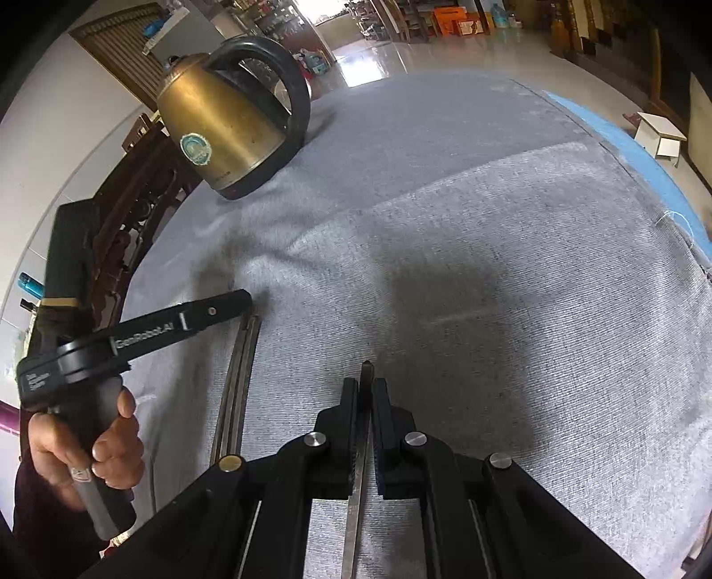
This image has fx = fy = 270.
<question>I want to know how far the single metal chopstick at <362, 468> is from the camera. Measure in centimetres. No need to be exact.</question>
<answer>12 centimetres.</answer>
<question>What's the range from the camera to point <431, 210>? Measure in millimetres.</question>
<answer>Close to 181 millimetres.</answer>
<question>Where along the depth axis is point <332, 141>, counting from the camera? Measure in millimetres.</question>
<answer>283 millimetres, roughly.</answer>
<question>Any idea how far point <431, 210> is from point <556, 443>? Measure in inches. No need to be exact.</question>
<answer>Approximately 7 inches.</answer>
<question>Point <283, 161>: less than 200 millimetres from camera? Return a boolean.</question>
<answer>false</answer>
